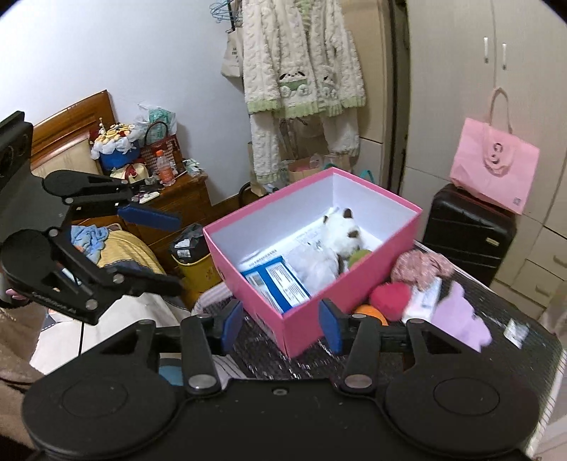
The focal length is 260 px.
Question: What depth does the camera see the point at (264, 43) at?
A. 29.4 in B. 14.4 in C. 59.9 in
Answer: A.

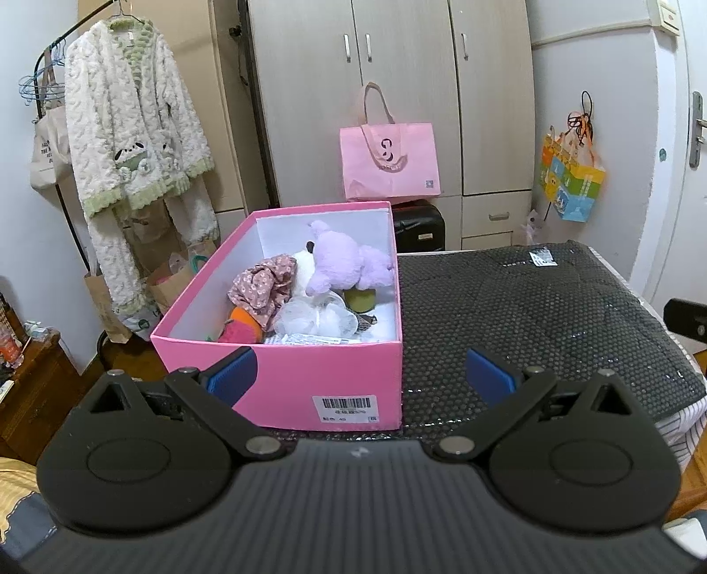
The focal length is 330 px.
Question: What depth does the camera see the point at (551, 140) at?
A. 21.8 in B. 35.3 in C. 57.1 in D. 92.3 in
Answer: B.

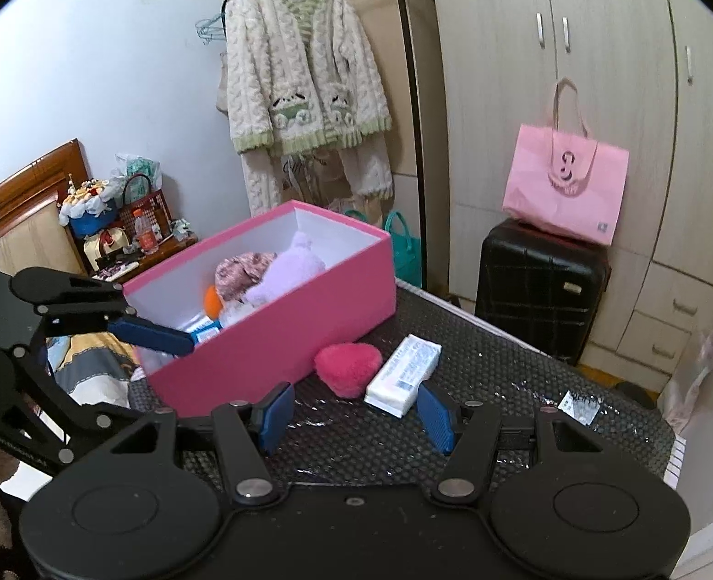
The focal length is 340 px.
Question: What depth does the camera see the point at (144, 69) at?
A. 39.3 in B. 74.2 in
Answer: A.

